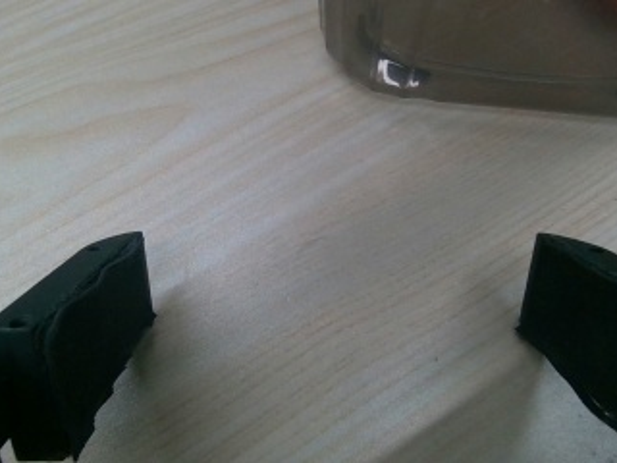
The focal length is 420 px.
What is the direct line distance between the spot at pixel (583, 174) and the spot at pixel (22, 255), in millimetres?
159 mm
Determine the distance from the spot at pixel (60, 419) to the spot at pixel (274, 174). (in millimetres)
80 mm
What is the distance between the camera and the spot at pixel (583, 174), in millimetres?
123 mm
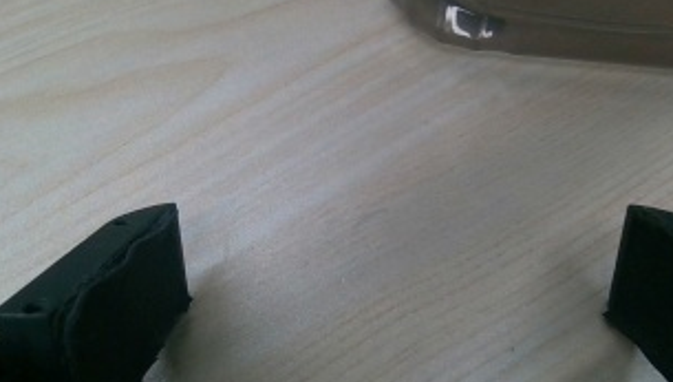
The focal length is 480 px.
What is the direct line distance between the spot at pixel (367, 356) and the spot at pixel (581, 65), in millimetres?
97 mm
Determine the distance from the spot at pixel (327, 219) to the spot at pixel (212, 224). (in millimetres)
27 mm
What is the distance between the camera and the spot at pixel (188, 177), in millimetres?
119 mm
